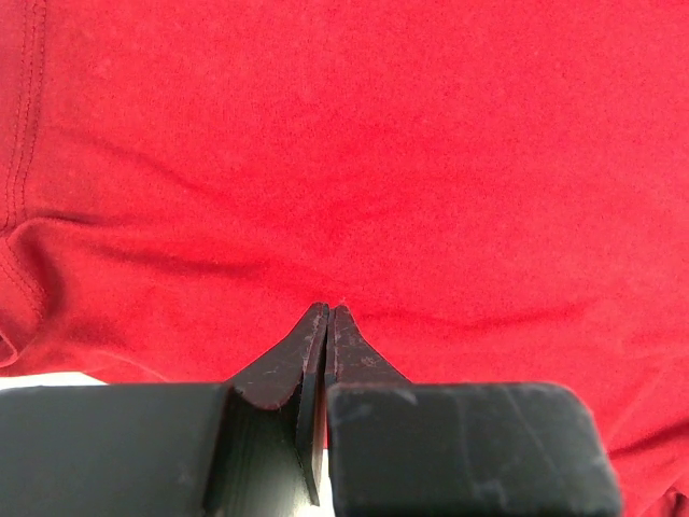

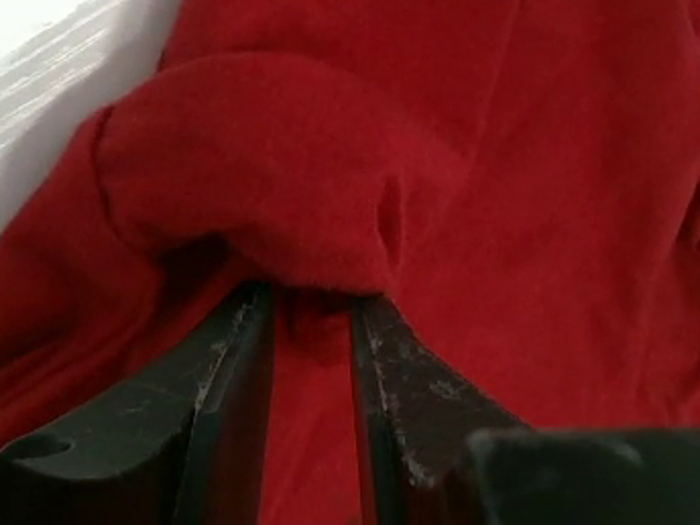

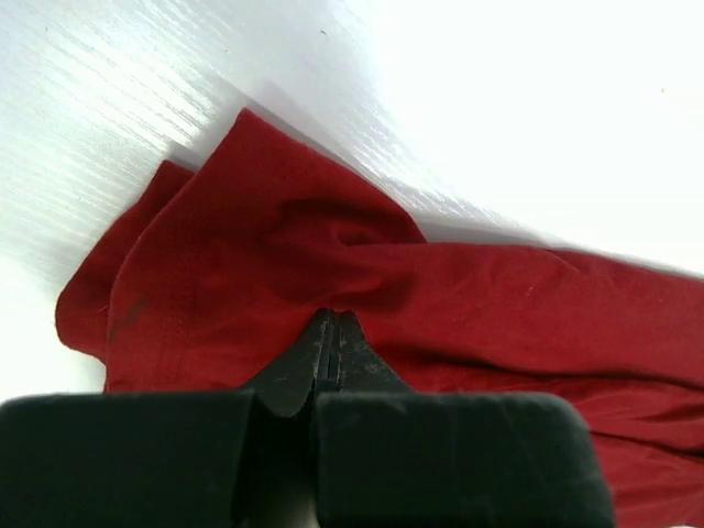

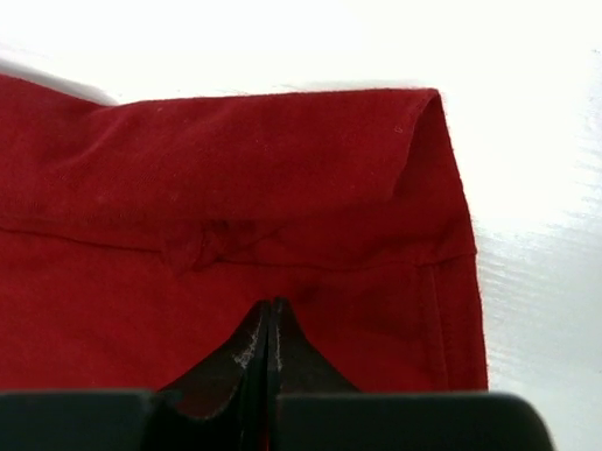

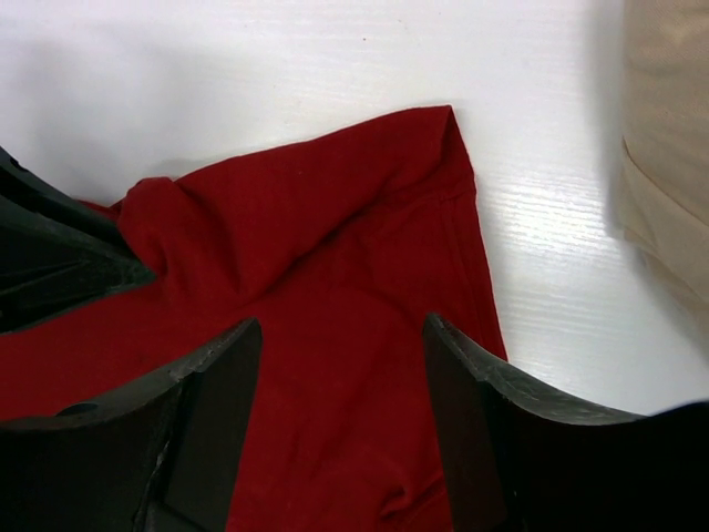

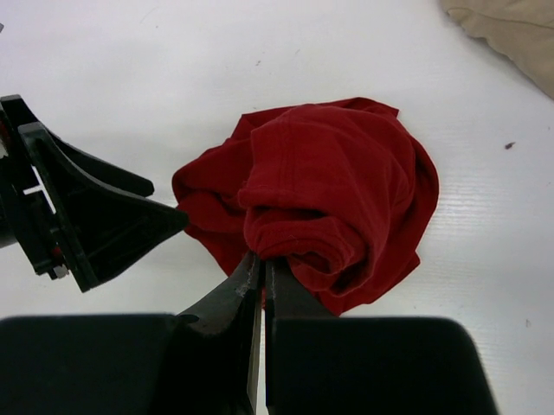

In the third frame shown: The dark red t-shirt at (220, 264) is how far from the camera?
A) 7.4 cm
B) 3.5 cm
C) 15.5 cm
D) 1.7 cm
C)
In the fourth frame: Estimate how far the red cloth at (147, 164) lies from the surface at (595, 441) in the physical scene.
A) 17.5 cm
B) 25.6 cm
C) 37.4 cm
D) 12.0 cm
A)
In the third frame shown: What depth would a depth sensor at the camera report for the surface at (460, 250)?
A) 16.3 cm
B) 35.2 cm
A)
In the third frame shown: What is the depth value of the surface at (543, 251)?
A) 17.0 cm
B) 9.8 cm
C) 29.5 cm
A)
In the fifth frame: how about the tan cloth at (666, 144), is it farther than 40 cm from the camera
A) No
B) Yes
A)
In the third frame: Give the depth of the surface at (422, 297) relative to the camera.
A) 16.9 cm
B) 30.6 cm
A)
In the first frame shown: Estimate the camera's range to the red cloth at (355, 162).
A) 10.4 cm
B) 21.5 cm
B)
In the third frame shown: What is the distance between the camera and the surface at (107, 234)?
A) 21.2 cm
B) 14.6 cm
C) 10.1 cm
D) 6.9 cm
B)
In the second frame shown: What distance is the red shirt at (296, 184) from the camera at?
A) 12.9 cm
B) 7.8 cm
A)
